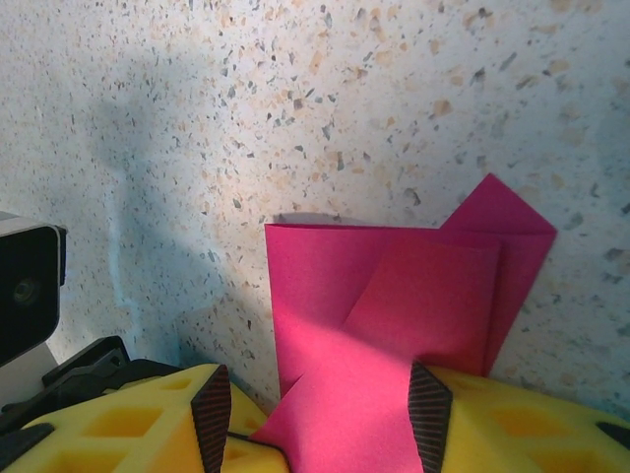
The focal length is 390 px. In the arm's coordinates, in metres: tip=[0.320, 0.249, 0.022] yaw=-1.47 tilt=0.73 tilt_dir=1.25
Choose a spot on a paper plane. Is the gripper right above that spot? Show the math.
Paper plane: at (394, 286)
Where the gripper would land: (354, 362)
Error right in the image ≈ 0.012 m
Error up in the image ≈ 0.024 m
Image right, in the arm's axes = (cos(yaw), sin(yaw)) = (cos(-1.47), sin(-1.47)) = (0.101, -0.995)
Image up, in the arm's axes = (-sin(yaw), cos(yaw)) = (0.995, 0.101)
Move = error right × image right + error up × image up = 0.012 × (0.101, -0.995) + 0.024 × (0.995, 0.101) = (0.025, -0.010) m
New position = tip + move = (0.320, 0.249) + (0.025, -0.010) = (0.345, 0.239) m
Length of the move = √(0.025² + (-0.010)²) = 0.027 m
Lined up (within 0.02 m)? 0.027 ≥ 0.02, so no
